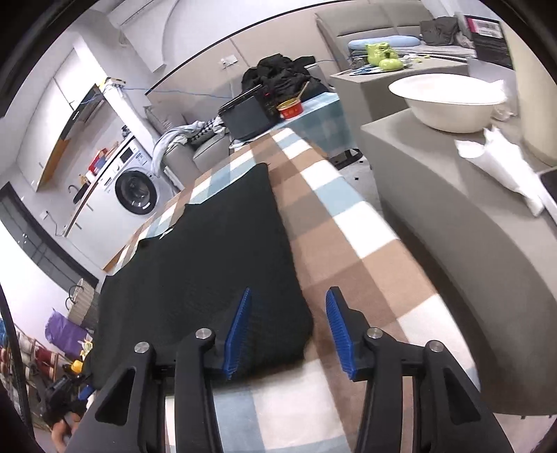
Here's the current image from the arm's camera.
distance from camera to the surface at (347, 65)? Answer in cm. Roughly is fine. 180 cm or so.
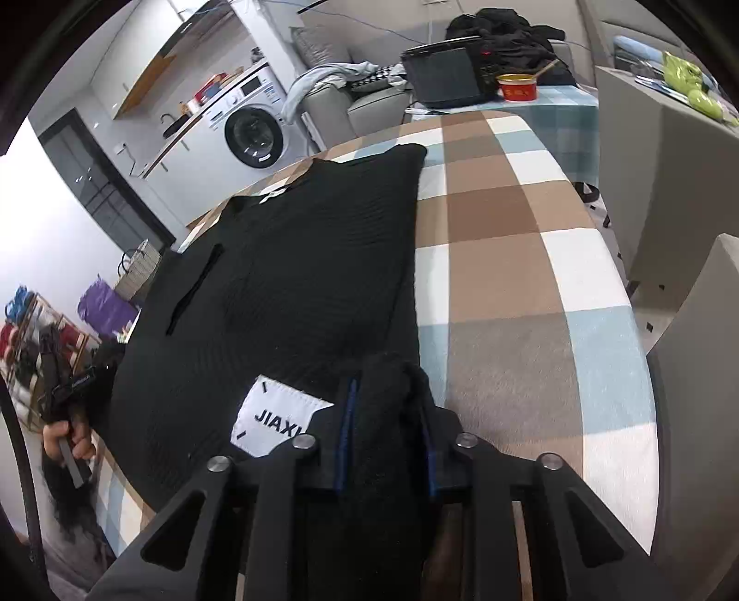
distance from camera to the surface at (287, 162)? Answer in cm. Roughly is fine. 176 cm or so.
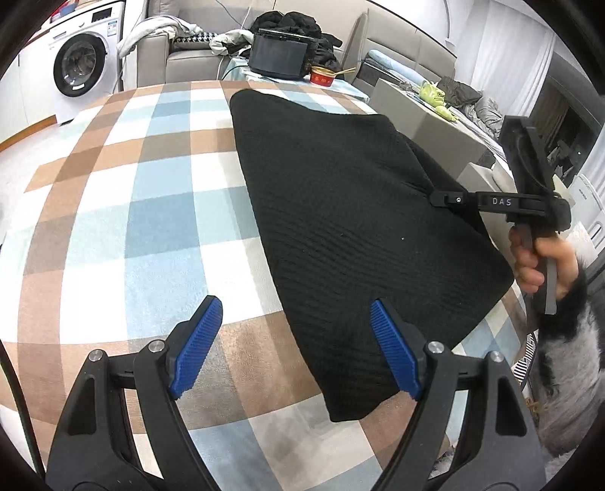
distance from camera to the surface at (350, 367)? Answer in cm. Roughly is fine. 12 cm or so.
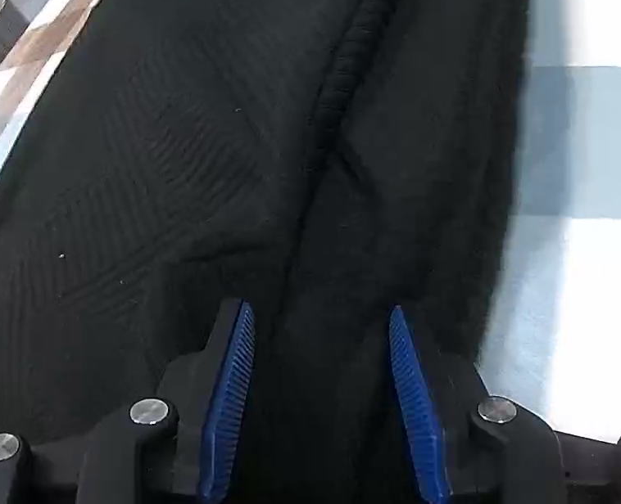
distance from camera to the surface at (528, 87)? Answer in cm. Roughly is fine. 18 cm or so.
